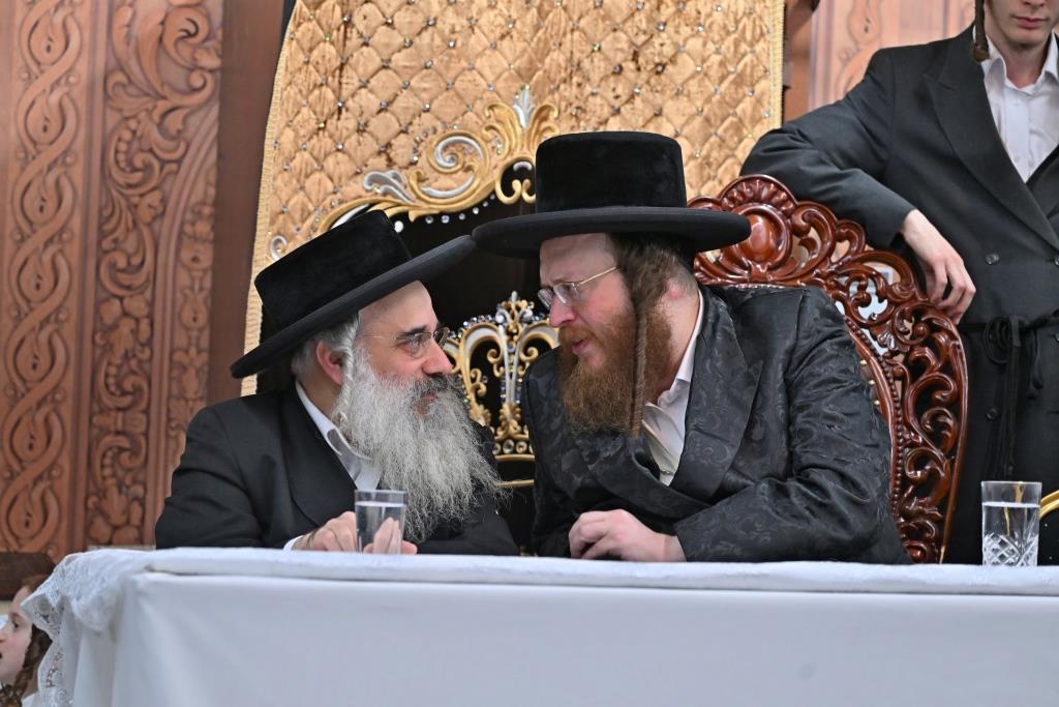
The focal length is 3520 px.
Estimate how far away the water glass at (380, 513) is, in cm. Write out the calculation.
Opposite edges: (362, 489), (362, 552)
Actual size: about 8.0 cm
Apparent size = 552 - 489 = 63 px
Distance from the camera = focal length * actual size / apparent size = 3520 * 8.0 / 63 = 447.0 cm
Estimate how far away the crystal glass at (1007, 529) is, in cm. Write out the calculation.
Opposite edges: (1011, 481), (1011, 566)
Actual size: about 10.7 cm
Apparent size = 566 - 481 = 85 px
Distance from the camera = focal length * actual size / apparent size = 3520 * 10.7 / 85 = 443.1 cm
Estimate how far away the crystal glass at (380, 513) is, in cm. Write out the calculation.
Opposite edges: (362, 489), (362, 552)
Actual size: about 8.0 cm
Apparent size = 552 - 489 = 63 px
Distance from the camera = focal length * actual size / apparent size = 3520 * 8.0 / 63 = 447.0 cm
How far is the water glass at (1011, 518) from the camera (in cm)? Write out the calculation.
Opposite edges: (1011, 480), (1011, 566)
Actual size: about 10.7 cm
Apparent size = 566 - 480 = 86 px
Distance from the camera = focal length * actual size / apparent size = 3520 * 10.7 / 86 = 438.0 cm
